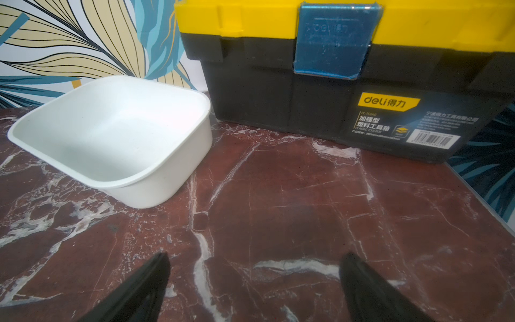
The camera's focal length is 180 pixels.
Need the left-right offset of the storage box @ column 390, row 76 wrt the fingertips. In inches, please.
5.1 inches to the right
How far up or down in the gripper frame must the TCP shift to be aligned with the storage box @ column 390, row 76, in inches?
3.0 inches up
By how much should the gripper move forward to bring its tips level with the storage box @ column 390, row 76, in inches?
~4.9 inches
